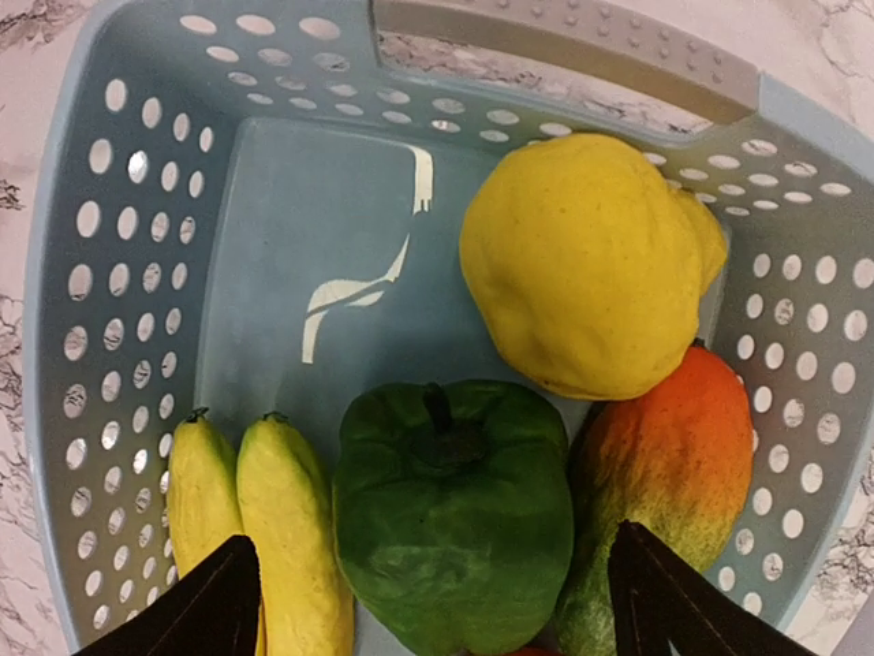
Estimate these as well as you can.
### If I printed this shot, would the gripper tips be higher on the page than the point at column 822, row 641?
Yes.

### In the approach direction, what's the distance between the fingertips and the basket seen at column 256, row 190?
98 mm.

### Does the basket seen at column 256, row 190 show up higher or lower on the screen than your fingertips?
Higher.

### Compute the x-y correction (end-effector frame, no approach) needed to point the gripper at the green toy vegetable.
Right: 5 mm, then up: 6 mm.

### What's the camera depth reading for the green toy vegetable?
100 mm.

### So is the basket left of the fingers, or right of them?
Left.

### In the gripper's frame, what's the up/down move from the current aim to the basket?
Up: 62 mm.

